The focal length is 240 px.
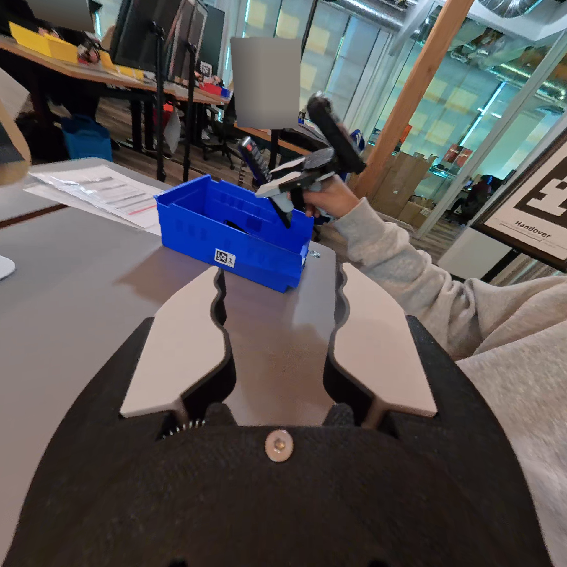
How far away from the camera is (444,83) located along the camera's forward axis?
465.7 cm

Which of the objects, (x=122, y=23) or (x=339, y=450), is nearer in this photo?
(x=339, y=450)

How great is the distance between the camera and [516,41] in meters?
3.40

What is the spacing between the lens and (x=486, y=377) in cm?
29.7

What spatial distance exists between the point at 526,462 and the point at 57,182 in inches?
34.89

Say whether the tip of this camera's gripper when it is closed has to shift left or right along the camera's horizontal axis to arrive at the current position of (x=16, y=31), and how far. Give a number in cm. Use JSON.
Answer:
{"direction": "left", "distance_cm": 178.8}

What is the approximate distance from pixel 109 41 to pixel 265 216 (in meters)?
2.35

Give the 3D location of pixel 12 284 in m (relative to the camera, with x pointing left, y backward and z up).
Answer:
(0.362, -0.318, -0.001)

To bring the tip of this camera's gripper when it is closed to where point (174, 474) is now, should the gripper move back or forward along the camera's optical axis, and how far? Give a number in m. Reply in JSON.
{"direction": "back", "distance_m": 0.098}

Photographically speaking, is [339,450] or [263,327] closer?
[339,450]

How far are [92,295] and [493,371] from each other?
0.55 metres

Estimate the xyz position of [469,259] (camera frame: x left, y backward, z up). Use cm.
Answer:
(-211.0, -269.6, 27.3)

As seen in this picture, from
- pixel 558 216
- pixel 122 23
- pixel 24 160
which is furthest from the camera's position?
pixel 122 23

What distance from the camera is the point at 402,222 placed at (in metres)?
4.25

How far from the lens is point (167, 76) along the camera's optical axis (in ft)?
3.49

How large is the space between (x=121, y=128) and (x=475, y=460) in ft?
14.94

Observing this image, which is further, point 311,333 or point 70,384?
point 311,333

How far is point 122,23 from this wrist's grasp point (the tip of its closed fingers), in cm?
111.6

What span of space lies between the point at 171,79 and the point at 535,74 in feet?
12.53

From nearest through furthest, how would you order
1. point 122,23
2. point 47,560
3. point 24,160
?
1. point 47,560
2. point 24,160
3. point 122,23

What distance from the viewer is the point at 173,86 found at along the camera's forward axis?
9.293 feet

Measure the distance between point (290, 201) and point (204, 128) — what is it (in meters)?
4.62

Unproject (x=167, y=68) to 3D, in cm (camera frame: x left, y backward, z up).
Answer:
(50.8, -104.0, 93.9)

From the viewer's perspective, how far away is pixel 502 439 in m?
0.05

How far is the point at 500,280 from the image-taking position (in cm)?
257.2

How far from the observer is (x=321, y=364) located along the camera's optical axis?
0.38m

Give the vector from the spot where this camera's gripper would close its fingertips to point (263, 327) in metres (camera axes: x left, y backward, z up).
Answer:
(0.032, -0.256, -0.084)
